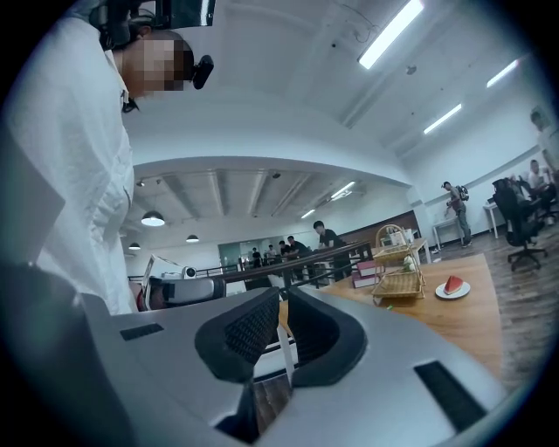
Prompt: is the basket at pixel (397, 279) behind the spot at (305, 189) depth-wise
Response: no

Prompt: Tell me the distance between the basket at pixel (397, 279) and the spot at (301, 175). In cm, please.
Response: 440.3 centimeters

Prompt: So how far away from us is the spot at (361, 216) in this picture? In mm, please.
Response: 5344 millimeters

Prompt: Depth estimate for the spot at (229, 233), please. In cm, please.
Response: 660.1 centimeters

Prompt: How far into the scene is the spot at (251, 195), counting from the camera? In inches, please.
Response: 215.8 inches

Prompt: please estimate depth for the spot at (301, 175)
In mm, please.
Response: 4470 millimeters

